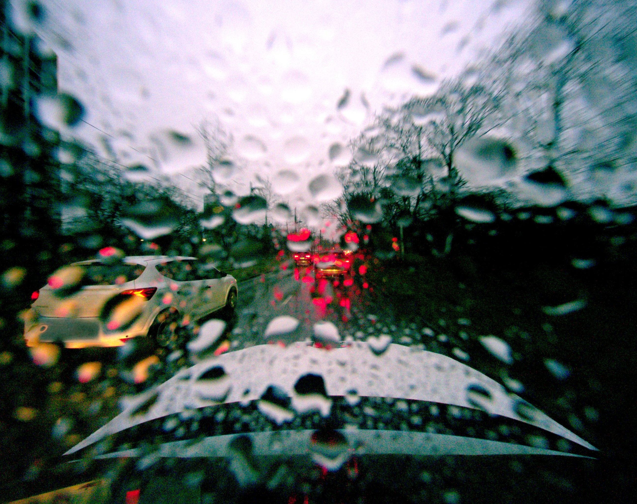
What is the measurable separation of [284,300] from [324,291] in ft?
13.0

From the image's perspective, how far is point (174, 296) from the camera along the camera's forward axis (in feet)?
12.9

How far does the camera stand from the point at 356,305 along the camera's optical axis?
11.0 m

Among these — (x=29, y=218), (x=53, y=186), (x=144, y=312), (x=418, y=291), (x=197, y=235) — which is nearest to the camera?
(x=144, y=312)

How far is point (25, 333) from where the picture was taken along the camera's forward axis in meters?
2.53

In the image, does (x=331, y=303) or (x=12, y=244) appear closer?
(x=331, y=303)

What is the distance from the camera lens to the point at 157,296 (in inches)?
141

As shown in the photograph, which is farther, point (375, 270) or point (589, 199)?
point (375, 270)

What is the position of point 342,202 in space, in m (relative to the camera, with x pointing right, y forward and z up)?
(2.77, 33.78, 6.73)

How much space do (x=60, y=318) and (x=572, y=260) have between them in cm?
1300

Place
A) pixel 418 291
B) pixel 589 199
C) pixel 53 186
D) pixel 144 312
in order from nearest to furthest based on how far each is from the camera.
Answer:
pixel 144 312 → pixel 418 291 → pixel 589 199 → pixel 53 186

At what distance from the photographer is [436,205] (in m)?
12.6

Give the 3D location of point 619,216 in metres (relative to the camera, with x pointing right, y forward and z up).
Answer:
(9.71, 7.81, 1.11)

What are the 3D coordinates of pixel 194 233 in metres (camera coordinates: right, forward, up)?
(-31.15, 57.61, 4.13)

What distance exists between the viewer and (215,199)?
1236cm

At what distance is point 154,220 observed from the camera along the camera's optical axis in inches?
1453

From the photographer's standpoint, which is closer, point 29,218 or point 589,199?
point 589,199

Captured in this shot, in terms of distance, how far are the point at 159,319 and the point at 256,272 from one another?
1300 cm

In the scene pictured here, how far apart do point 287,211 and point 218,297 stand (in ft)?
92.4

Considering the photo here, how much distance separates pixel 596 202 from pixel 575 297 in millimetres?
5343

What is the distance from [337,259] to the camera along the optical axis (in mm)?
11387

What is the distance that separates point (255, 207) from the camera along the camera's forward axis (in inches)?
897

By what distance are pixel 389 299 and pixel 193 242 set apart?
179 feet
